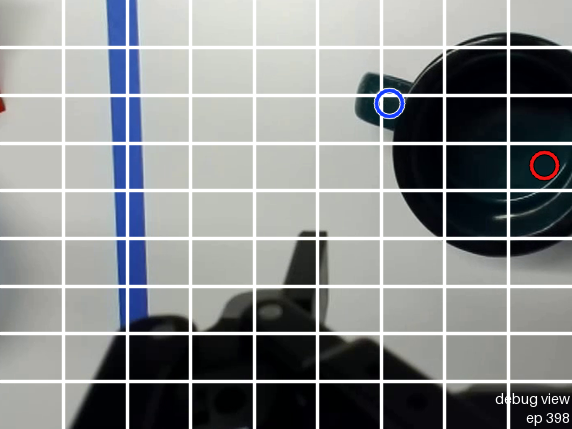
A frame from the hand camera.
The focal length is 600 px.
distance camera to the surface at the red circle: 31.8 cm.
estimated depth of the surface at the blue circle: 30.3 cm.
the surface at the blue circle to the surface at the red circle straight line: 9.7 cm.
